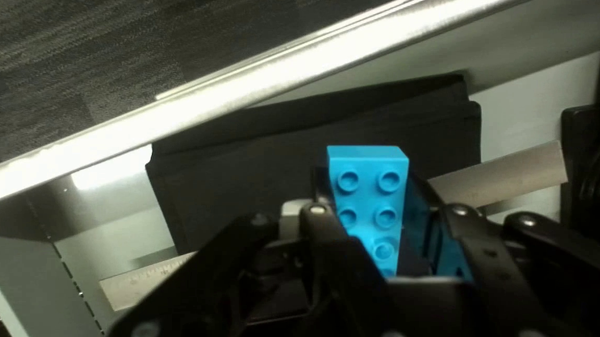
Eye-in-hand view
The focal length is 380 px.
From the lens, the flat black case located at (x=261, y=165) is about 307 mm away.
The surface at (x=401, y=98) has a depth from the camera of 283 mm.
Taking depth into account, the surface at (x=58, y=49) and the flat black case located at (x=261, y=165) are 999 mm apart.
From the viewpoint of this photo, the surface at (x=536, y=95) is 277 mm away.
The image puts the surface at (x=267, y=83) at a depth of 223 mm.
For the surface at (x=458, y=269) versus the surface at (x=58, y=49), closer to the camera is the surface at (x=458, y=269).
From where the picture was taken, the surface at (x=48, y=65) is about 1041 mm away.
